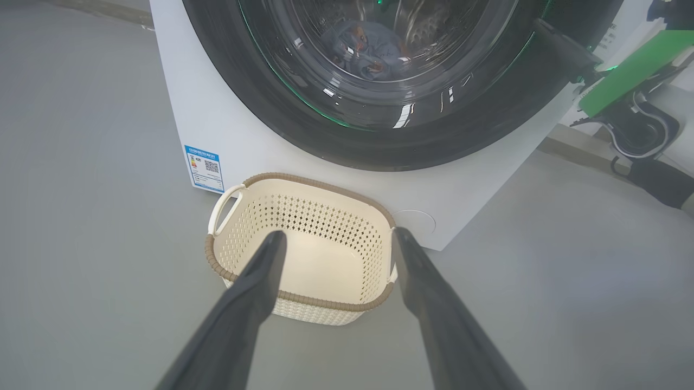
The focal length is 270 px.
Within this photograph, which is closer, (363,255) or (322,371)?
(322,371)

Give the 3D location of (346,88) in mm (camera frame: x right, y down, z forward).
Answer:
(0, -151, 397)

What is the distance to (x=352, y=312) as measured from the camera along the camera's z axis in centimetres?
35.4

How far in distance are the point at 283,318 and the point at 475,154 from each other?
16.29 inches

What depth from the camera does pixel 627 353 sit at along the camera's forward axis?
1.817 feet

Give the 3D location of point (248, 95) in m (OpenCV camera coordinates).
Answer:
(-0.135, -0.129, 0.365)

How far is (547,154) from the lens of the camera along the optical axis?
1132 millimetres

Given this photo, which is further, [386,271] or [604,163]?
[604,163]

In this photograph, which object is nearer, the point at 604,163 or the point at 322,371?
the point at 322,371

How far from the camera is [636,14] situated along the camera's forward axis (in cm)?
26.8

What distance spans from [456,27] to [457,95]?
8.9 cm

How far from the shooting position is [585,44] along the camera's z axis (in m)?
0.256

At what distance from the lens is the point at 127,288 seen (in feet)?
1.370

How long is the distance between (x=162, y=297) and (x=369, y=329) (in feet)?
1.142

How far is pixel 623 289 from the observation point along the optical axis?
69.0 centimetres

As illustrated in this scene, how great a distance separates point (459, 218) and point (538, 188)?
620mm

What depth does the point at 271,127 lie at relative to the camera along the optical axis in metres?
0.394
